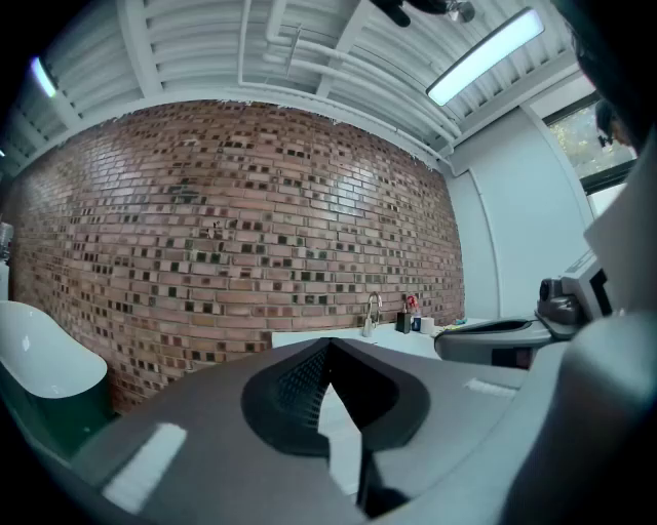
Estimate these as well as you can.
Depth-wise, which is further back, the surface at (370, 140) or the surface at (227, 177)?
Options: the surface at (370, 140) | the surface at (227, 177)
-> the surface at (370, 140)
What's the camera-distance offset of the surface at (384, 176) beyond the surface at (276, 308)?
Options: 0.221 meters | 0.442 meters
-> 0.442 meters
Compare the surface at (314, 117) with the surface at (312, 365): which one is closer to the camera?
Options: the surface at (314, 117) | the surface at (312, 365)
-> the surface at (312, 365)
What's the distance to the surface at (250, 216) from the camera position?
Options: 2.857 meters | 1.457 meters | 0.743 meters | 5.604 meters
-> 0.743 meters
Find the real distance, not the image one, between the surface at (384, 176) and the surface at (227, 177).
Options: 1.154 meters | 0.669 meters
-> 1.154 meters
